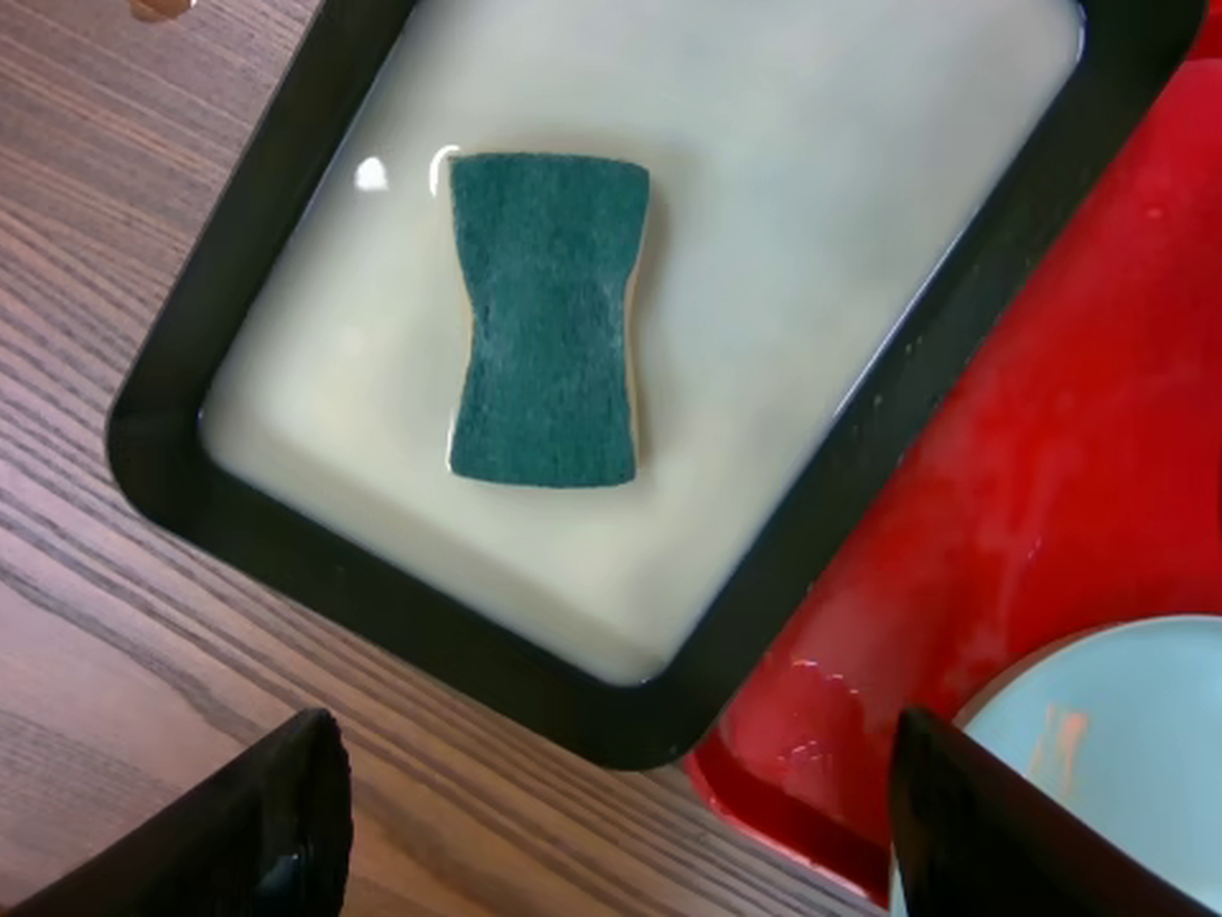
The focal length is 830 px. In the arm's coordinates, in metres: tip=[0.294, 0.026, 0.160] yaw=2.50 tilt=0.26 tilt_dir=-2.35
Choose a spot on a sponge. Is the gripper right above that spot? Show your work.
Sponge: at (548, 207)
Going straight down, the gripper lands at: (600, 483)
Offset right in the image: about -0.013 m
Offset up in the image: about 0.075 m
Image right, in the arm's axes = (cos(yaw), sin(yaw)) = (cos(2.50), sin(2.50)) = (-0.801, 0.598)
Image up, in the arm's axes = (-sin(yaw), cos(yaw)) = (-0.598, -0.801)
Move = offset right * image right + offset up * image up = -0.013 * (-0.801, 0.598) + 0.075 * (-0.598, -0.801) = (-0.034, -0.068) m
Target = tip + move = (0.294, 0.026) + (-0.034, -0.068) = (0.260, -0.042) m
Length of the move = sqrt((-0.034)^2 + (-0.068)^2) = 0.076 m
Lined up (within 0.02 m)? 0.076 >= 0.02, so no
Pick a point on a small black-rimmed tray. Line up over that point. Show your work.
Small black-rimmed tray: at (877, 138)
Going straight down, the gripper lands at: (600, 483)
Offset right in the image: about 0.082 m
Offset up in the image: about 0.099 m
Image right, in the arm's axes = (cos(yaw), sin(yaw)) = (cos(2.50), sin(2.50)) = (-0.801, 0.598)
Image up, in the arm's axes = (-sin(yaw), cos(yaw)) = (-0.598, -0.801)
Move = offset right * image right + offset up * image up = 0.082 * (-0.801, 0.598) + 0.099 * (-0.598, -0.801) = (-0.125, -0.030) m
Target = tip + move = (0.294, 0.026) + (-0.125, -0.030) = (0.169, -0.004) m
Length of the move = sqrt((-0.125)^2 + (-0.030)^2) = 0.129 m
Lined up to begin with (within 0.02 m)? 0.129 >= 0.02, so no
